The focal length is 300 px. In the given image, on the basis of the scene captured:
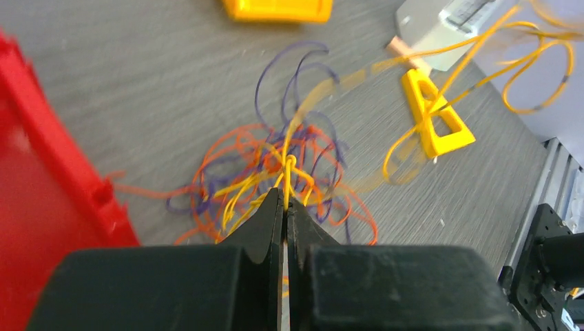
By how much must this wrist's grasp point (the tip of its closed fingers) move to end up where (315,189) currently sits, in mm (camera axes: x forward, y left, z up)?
(130, -25, -3)

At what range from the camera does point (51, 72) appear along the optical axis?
221 mm

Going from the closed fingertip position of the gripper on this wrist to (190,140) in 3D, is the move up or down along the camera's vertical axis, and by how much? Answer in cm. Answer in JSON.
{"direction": "up", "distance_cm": 4.0}

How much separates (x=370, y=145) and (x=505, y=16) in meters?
0.414

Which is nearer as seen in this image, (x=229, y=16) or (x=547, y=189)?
(x=229, y=16)

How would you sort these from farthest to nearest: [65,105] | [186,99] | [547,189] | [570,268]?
1. [547,189]
2. [570,268]
3. [186,99]
4. [65,105]

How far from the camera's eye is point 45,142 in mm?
139

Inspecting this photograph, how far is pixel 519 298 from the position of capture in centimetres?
3.1

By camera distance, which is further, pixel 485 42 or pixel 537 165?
pixel 485 42

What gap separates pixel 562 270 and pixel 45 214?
0.523 m

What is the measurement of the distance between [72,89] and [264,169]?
160mm

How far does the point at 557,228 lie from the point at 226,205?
48.4 cm

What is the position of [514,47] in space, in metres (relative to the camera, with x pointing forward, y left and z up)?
(0.539, -0.408, 0.217)

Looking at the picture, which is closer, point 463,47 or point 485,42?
point 463,47

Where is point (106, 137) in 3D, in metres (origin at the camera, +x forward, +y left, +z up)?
(0.221, 0.139, 0.021)

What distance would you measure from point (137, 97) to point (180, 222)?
0.361 feet

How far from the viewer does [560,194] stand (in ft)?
1.633

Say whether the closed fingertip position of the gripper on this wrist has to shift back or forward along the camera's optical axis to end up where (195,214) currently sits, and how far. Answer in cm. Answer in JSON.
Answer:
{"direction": "forward", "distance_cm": 7.8}

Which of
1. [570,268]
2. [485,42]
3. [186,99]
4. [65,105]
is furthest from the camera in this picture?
[485,42]

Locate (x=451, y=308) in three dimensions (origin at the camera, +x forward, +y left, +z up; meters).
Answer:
(0.030, -0.016, -0.015)

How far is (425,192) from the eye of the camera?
0.352 m

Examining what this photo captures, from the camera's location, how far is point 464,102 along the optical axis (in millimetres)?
478

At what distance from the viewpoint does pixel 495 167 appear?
1.454ft

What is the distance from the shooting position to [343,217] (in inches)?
11.29

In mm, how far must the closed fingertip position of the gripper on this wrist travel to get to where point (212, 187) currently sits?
111

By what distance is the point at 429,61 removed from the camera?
0.456m

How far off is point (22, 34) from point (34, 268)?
0.570 feet
